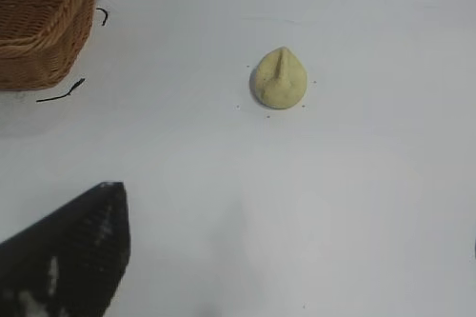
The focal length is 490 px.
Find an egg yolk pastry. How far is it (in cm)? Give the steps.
Pixel: (279, 78)
Opposite edges: (258, 102), (299, 61)
Apparent size = √((299 - 258)² + (102 - 61)²) = 58 px
Physical size ≈ 5.7 cm
Depth = focal length × physical size / apparent size = 490 × 5.7 / 58 = 48.2 cm
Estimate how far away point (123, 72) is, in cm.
50.8
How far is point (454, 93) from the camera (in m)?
0.494
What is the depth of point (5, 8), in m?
0.578
